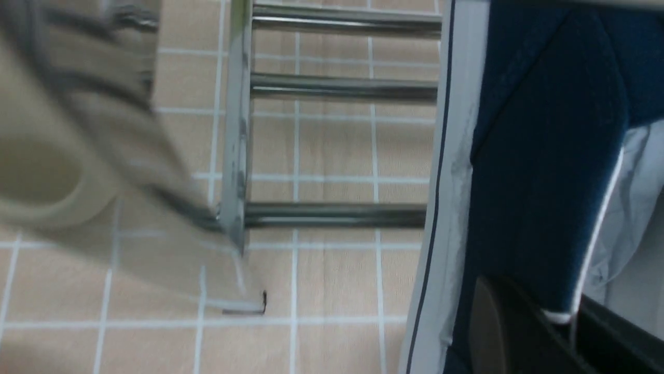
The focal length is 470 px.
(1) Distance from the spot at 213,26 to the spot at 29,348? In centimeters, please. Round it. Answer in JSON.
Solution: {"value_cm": 21}
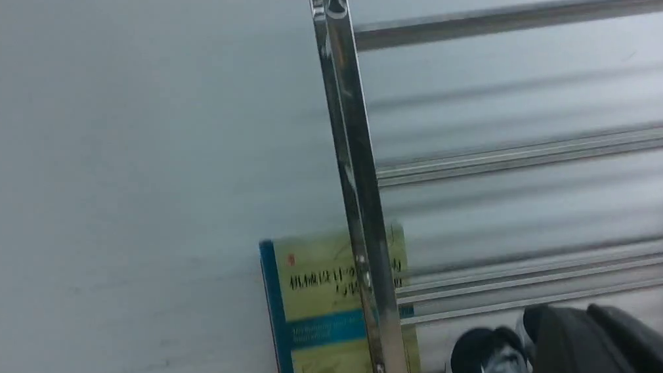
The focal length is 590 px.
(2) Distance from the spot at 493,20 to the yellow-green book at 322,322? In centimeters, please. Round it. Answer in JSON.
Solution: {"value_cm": 43}
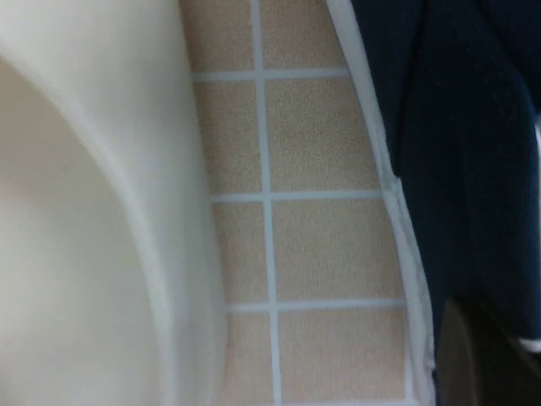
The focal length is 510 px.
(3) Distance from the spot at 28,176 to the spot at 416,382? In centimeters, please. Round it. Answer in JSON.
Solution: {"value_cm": 15}
